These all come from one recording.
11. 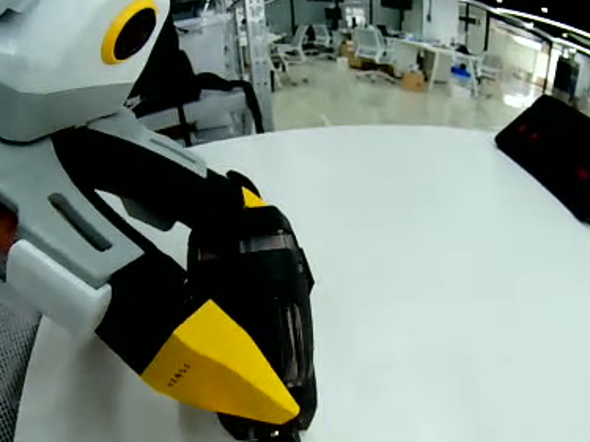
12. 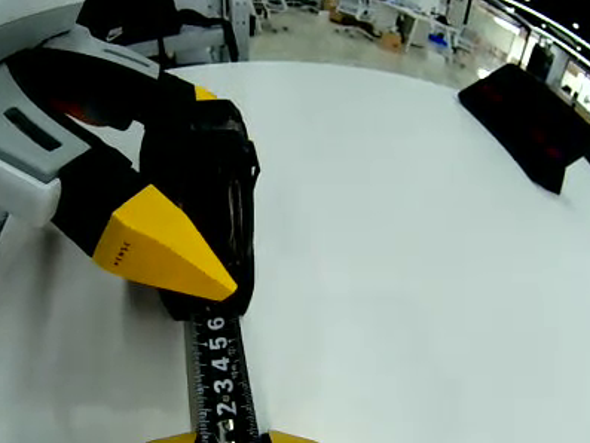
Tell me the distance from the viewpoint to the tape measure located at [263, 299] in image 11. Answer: Maybe 11.3 cm.
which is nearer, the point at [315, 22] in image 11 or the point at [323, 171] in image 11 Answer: The point at [323, 171] in image 11 is closer.
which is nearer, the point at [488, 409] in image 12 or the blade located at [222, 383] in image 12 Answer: That would be the blade located at [222, 383] in image 12.
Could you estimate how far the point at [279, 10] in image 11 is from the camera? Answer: Depth: 471.7 cm.
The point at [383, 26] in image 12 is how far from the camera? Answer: It's 330.3 cm away.
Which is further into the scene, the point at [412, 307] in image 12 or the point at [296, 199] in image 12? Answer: The point at [296, 199] in image 12 is the more distant one.
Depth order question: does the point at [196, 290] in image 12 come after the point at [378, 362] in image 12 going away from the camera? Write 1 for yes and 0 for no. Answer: 0
